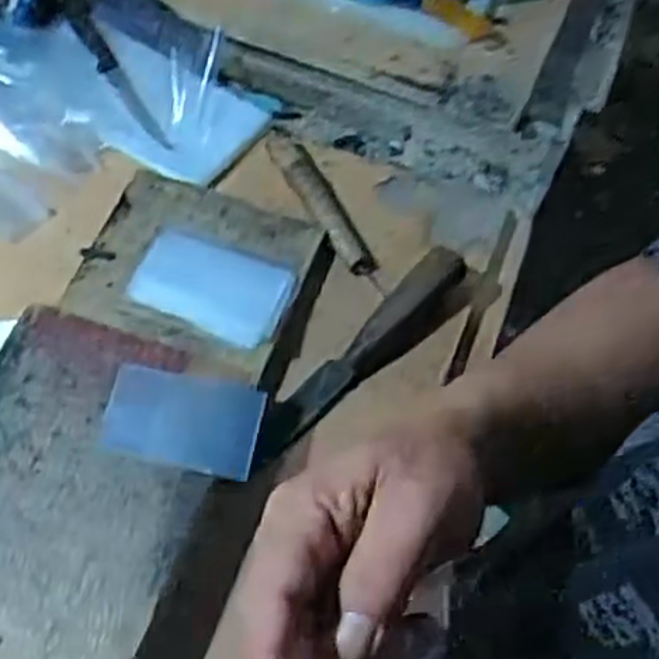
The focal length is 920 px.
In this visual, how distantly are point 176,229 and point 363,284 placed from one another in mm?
150

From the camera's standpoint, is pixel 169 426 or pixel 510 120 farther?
pixel 510 120

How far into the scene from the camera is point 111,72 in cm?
81.8

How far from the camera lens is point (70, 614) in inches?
20.50

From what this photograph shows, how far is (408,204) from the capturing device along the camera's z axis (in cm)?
78.3

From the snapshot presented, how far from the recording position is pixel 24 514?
21.74 inches

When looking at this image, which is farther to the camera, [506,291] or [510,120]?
[510,120]

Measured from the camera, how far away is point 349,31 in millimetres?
856

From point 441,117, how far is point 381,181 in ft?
0.289

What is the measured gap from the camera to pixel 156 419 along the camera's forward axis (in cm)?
59.3

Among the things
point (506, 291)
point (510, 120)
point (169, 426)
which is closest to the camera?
point (169, 426)

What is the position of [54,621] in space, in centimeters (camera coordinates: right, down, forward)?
(-16.2, 17.2, 51.7)

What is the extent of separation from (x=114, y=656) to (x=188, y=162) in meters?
0.433

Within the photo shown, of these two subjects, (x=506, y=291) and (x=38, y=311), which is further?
(x=506, y=291)

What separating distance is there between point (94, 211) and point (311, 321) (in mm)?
205

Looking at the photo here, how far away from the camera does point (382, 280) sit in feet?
2.395

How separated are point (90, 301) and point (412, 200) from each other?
28.1cm

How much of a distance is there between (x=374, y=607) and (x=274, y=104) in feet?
2.036

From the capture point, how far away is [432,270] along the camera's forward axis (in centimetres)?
70.5

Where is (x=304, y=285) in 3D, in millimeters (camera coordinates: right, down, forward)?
(-21, -32, 699)

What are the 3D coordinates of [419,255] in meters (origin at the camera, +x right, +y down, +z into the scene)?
(0.068, -0.057, 0.750)

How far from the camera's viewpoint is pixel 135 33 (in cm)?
83.5

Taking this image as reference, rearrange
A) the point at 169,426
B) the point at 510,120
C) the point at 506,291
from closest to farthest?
1. the point at 169,426
2. the point at 506,291
3. the point at 510,120
